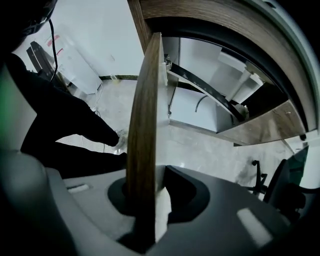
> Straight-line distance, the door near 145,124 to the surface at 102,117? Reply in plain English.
The distance of the door near 145,124 from the surface at 102,117 is about 41.1 inches.
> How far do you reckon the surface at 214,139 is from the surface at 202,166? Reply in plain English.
Measured in 3D, the distance from the surface at 214,139 to the surface at 202,166 is 10.4 inches.
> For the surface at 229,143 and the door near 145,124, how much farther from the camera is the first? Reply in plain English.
Along the viewing axis, the surface at 229,143 lies beyond the door near 145,124 by 21.1 inches.
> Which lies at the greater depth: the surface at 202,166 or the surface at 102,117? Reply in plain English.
Of the pair the surface at 202,166 and the surface at 102,117, the one farther out is the surface at 102,117.
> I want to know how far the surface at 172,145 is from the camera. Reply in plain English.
Along the camera's viewing axis, the surface at 172,145 is 25.5 inches out.
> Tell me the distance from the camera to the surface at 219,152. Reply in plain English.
From where the picture was taken, the surface at 219,152 is about 23.2 inches away.
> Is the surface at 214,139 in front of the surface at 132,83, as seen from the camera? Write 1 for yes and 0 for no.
1
